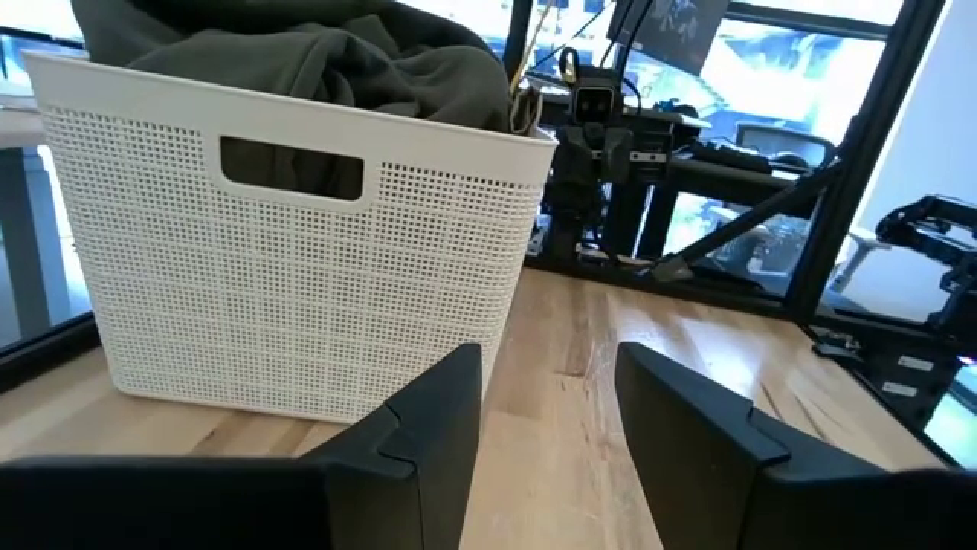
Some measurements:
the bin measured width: 264mm
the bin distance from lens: 303mm
